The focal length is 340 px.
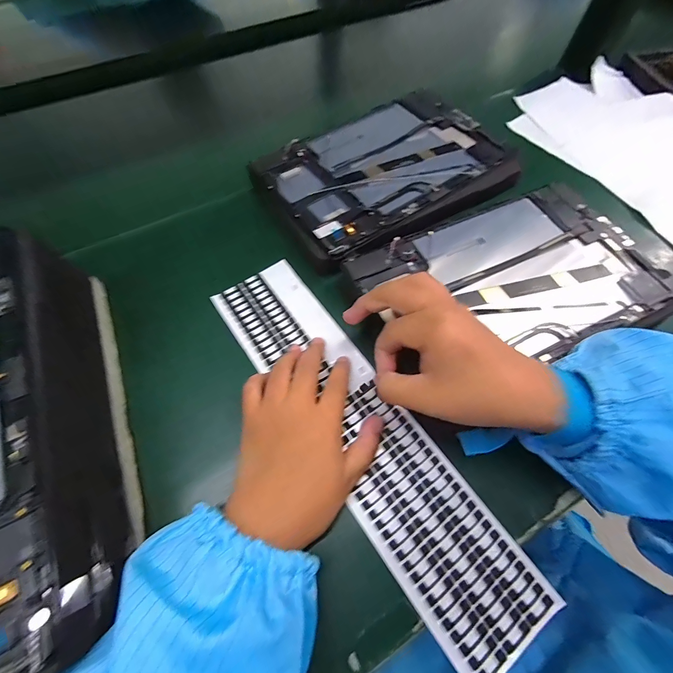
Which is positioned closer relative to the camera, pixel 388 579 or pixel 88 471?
pixel 88 471

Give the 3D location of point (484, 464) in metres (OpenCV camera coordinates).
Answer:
(0.112, 0.097, 0.259)

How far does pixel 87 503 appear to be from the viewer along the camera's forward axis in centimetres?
17.8

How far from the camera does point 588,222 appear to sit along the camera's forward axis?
30.9 centimetres

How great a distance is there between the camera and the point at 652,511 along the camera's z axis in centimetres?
19.1

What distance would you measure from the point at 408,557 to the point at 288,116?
36.74 inches

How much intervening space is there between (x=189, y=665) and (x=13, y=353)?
172mm

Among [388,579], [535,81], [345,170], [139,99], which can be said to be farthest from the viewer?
[139,99]

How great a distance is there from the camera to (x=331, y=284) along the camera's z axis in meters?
0.30

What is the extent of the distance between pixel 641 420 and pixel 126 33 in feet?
3.45

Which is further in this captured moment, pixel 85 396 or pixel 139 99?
pixel 139 99

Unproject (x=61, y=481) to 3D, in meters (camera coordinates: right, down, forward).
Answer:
(-0.134, 0.070, 0.167)

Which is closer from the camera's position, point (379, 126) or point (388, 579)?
point (388, 579)

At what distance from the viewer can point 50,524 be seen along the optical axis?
15.0 cm

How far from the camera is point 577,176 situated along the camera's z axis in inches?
15.11

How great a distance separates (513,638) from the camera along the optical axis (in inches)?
7.75

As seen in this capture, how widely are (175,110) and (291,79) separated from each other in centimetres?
27.6

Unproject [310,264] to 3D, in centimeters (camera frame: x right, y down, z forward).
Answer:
(-2.3, -6.5, 31.0)

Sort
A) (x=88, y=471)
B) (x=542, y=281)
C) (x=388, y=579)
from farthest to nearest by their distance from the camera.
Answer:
(x=542, y=281) > (x=388, y=579) > (x=88, y=471)

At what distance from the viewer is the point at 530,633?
0.20 m

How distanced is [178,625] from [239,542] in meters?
0.04

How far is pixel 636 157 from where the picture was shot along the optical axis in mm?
438

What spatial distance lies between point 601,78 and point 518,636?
610 mm
